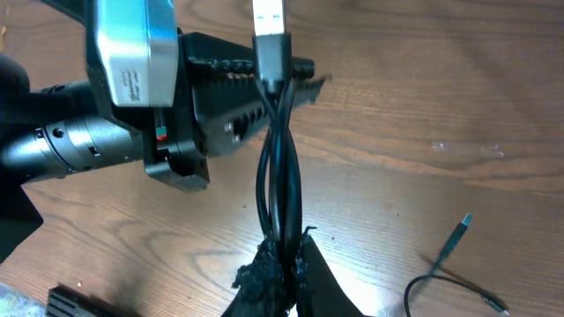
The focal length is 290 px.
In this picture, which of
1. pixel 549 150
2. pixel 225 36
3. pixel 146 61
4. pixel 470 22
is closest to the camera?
pixel 146 61

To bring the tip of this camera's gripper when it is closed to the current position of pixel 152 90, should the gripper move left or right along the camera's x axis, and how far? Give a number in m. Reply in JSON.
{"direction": "left", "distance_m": 0.056}

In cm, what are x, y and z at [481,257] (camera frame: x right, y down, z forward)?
(26.3, 13.1, 36.8)

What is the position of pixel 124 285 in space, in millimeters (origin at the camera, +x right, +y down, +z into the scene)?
(-320, 267, 587)

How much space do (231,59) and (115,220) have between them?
1.877 feet

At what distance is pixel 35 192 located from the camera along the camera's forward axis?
70.0cm

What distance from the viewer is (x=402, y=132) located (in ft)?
1.336

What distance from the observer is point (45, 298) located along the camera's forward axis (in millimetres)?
674

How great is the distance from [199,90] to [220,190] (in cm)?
37.6

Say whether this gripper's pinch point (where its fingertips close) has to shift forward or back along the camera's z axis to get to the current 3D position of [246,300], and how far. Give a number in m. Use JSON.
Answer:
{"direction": "back", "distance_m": 0.033}

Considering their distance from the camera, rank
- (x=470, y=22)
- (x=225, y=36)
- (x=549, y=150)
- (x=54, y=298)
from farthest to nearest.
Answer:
(x=54, y=298) → (x=225, y=36) → (x=470, y=22) → (x=549, y=150)

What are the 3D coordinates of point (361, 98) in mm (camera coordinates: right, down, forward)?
(124, -88, 429)

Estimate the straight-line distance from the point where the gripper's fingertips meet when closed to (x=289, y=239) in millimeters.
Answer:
12

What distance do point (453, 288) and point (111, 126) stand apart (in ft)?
1.437

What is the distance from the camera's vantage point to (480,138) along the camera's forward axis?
1.223 feet

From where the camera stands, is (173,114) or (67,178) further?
(67,178)

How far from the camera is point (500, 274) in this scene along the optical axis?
360 millimetres

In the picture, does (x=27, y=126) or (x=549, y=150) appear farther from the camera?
(x=549, y=150)

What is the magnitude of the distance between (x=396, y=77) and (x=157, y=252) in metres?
0.528

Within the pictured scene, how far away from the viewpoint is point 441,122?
0.390 metres

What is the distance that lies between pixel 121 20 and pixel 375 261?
0.422m

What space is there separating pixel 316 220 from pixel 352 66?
244mm

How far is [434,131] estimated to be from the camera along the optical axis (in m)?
0.392

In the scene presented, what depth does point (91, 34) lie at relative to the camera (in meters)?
0.099

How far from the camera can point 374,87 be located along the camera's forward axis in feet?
1.387

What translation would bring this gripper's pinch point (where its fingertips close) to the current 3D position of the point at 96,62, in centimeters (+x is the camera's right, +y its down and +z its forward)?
(-6.9, -7.1, 1.3)

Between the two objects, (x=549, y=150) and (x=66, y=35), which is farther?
(x=66, y=35)
